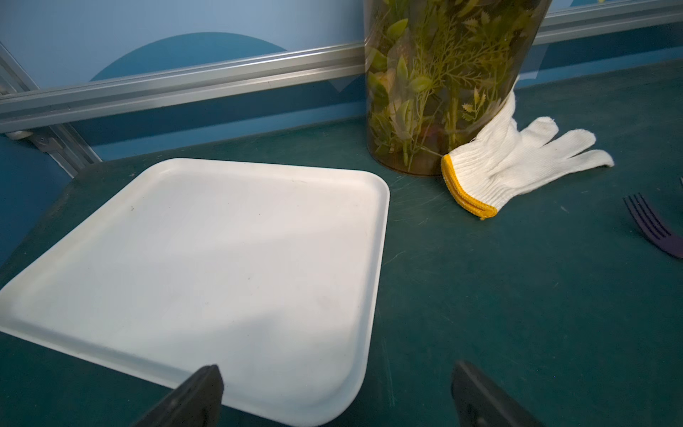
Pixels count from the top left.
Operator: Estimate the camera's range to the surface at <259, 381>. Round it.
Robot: 15cm
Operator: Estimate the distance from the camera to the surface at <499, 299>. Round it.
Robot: 18cm
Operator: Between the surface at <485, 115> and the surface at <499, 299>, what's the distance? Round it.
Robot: 16cm
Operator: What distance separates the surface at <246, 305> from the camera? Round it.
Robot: 19cm
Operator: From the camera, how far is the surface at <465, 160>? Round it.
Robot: 23cm
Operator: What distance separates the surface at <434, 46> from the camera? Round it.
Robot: 19cm
